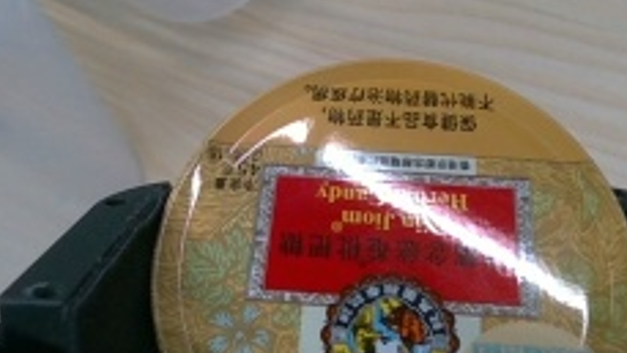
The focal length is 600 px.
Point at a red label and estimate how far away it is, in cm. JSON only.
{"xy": [425, 231], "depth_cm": 8.2}
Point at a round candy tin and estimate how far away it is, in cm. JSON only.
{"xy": [395, 283], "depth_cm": 8.0}
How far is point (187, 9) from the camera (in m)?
0.240
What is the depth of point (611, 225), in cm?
8.3
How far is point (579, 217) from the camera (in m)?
0.083
